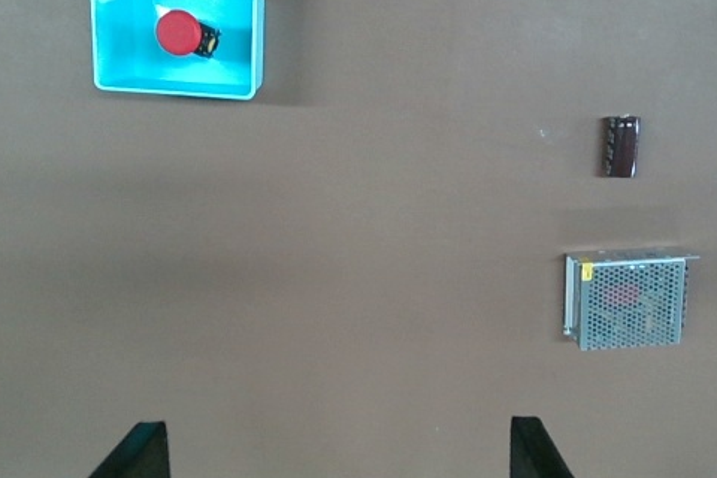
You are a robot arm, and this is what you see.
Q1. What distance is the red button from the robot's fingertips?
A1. approx. 429 millimetres

